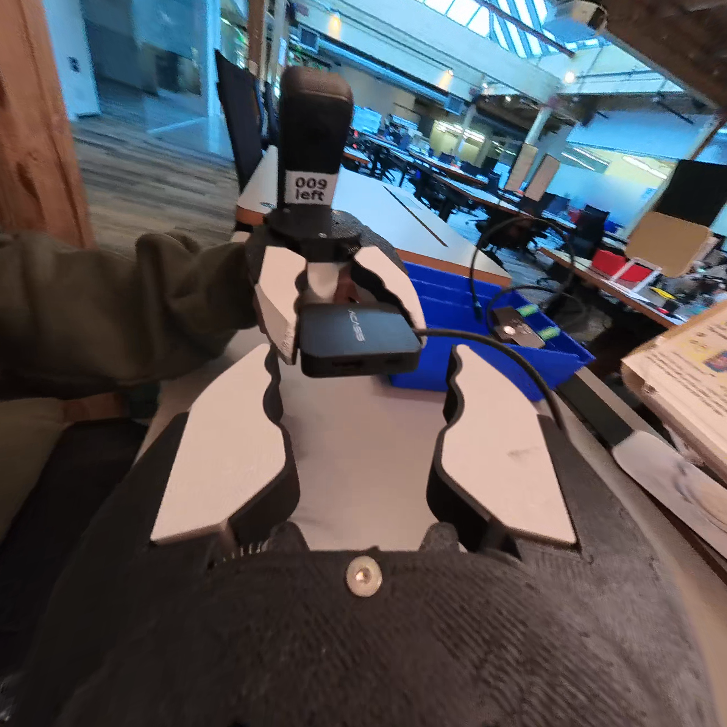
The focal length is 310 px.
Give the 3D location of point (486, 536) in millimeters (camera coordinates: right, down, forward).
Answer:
(26, 37, 65)

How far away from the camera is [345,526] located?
0.831 feet

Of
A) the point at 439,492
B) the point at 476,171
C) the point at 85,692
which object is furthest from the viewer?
the point at 476,171

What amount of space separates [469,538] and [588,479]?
31 millimetres

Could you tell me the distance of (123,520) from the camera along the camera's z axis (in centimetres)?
6.2

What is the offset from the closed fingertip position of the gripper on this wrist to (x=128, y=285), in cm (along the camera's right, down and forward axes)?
(-20.0, -5.8, 11.5)

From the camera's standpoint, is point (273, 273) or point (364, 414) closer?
point (273, 273)

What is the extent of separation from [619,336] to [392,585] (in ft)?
7.65

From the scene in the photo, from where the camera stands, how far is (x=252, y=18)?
3616mm

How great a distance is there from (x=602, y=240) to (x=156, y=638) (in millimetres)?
5215

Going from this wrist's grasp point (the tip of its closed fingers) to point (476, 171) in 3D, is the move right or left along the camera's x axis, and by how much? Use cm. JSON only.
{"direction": "right", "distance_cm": 175.8}

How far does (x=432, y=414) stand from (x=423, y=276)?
0.842 feet

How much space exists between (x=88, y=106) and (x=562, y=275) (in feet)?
17.92

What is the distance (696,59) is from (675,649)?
7757 mm

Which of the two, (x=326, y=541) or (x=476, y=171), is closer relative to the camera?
(x=326, y=541)

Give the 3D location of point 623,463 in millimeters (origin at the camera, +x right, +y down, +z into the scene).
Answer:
(368, 141, 432)

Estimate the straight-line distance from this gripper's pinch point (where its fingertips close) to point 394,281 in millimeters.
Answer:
80

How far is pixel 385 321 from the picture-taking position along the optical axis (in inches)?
6.81

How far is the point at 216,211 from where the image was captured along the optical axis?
273.8 centimetres

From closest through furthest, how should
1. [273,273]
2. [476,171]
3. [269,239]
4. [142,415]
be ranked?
1. [273,273]
2. [269,239]
3. [142,415]
4. [476,171]

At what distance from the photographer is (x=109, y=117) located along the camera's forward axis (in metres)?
4.04

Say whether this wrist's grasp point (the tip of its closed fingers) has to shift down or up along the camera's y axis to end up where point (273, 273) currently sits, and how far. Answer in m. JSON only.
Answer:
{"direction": "up", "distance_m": 0.048}

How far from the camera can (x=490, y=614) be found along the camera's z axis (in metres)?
0.05

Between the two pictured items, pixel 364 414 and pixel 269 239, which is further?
pixel 364 414

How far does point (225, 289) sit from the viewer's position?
272 mm

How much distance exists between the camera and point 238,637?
0.142ft

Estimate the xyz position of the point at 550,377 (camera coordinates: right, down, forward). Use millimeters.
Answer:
(273, 21, 445)
